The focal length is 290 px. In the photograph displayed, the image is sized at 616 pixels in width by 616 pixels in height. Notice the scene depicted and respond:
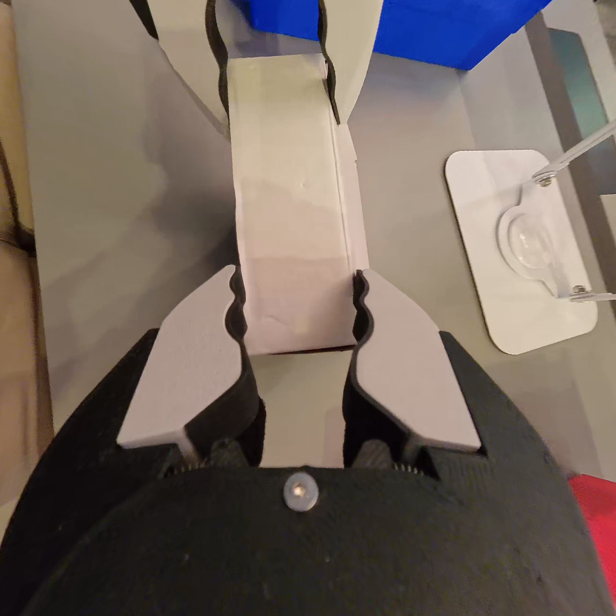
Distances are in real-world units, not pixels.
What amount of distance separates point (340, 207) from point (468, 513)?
120mm

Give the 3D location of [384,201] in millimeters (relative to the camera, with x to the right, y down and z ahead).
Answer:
(76, -107, 283)

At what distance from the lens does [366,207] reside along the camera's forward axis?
0.276 meters

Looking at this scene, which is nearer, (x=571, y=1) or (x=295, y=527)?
(x=295, y=527)

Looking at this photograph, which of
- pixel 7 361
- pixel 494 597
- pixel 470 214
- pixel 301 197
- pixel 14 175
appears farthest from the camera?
pixel 470 214

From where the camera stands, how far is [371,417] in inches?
2.80

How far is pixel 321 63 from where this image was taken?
0.142 m

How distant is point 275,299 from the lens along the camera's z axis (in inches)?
5.13

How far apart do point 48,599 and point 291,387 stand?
0.198 metres

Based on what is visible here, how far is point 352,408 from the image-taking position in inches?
3.02

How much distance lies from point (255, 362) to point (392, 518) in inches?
7.40

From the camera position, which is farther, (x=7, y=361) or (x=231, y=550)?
(x=7, y=361)

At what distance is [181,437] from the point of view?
6.2cm

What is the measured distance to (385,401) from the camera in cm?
7.1

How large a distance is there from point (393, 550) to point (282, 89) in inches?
6.95

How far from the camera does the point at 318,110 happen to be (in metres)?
0.140

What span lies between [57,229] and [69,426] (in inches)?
7.88

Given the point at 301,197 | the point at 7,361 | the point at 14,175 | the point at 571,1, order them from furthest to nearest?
the point at 571,1
the point at 14,175
the point at 7,361
the point at 301,197

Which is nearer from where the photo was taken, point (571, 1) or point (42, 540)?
point (42, 540)

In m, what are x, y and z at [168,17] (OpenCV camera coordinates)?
(-0.055, -0.115, 0.106)

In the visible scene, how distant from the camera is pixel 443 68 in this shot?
12.99 inches

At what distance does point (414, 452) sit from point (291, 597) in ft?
0.117

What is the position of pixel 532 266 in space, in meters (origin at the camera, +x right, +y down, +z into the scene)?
(0.244, -0.047, 0.318)
